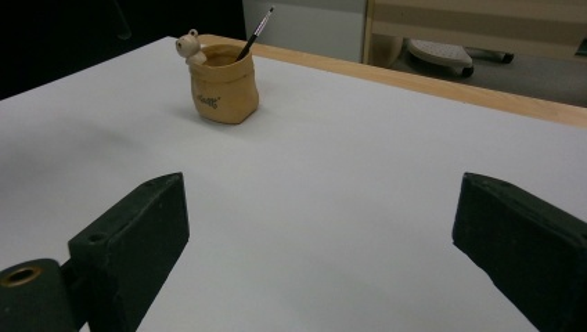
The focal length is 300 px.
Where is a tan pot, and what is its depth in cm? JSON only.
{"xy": [224, 93], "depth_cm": 34.9}
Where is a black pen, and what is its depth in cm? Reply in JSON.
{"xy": [263, 22], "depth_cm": 34.7}
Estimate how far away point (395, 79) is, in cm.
48.5
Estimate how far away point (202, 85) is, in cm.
35.0
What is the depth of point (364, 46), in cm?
148.2
